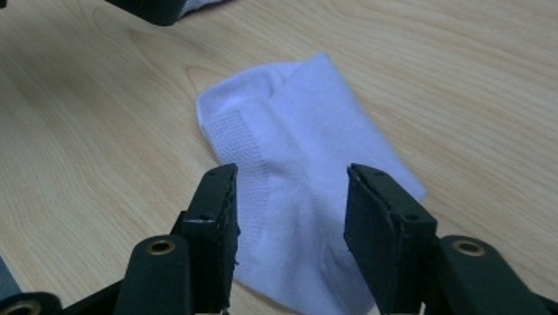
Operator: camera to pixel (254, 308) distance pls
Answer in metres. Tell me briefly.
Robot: The camera is 0.128 meters from pixel (254, 308).
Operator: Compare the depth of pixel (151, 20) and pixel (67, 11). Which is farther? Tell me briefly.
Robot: Looks like pixel (67, 11).
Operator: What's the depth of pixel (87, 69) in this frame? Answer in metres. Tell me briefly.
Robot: 0.204 meters or so.
